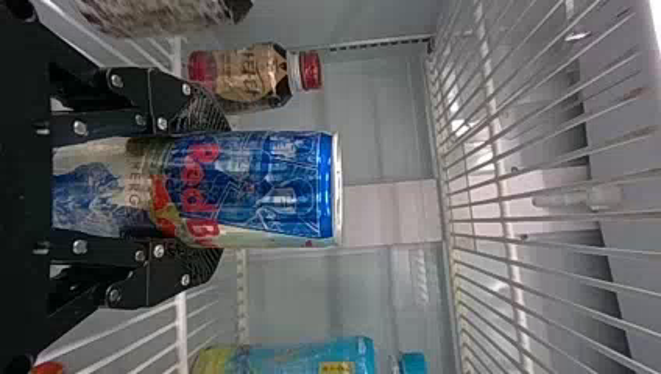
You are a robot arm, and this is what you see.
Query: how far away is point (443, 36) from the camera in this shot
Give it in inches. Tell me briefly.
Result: Measured from the camera, point (443, 36) is 16.0 inches away.
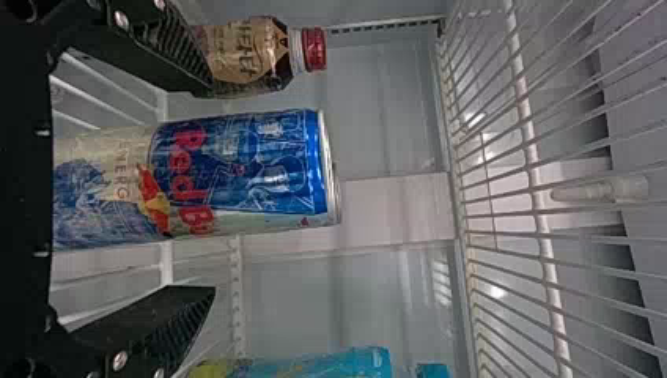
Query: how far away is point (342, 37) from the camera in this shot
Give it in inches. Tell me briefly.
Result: Measured from the camera, point (342, 37) is 17.5 inches away.
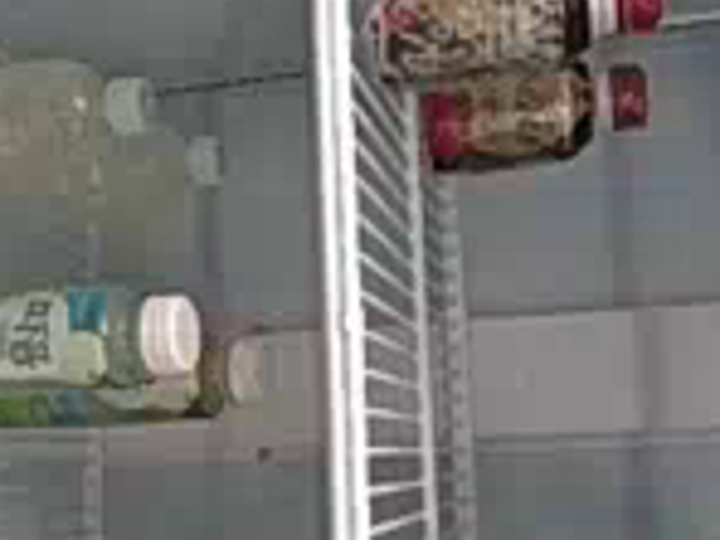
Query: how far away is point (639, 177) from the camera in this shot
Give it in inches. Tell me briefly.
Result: Measured from the camera, point (639, 177) is 29.7 inches away.
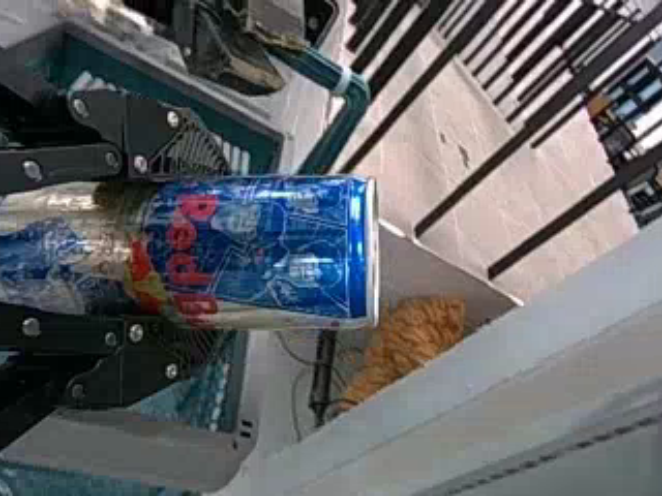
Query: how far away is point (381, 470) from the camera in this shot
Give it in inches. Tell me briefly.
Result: Measured from the camera, point (381, 470) is 12.4 inches away.
